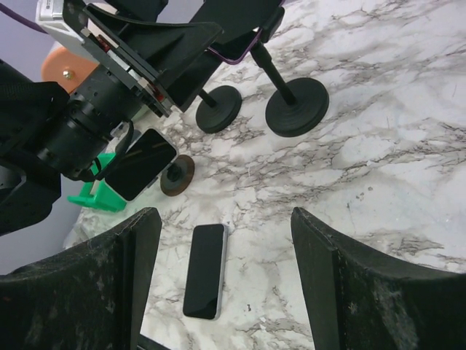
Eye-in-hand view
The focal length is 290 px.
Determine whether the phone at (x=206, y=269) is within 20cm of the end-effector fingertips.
No.
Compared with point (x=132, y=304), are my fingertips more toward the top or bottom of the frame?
Top.
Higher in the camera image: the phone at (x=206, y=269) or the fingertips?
The fingertips.
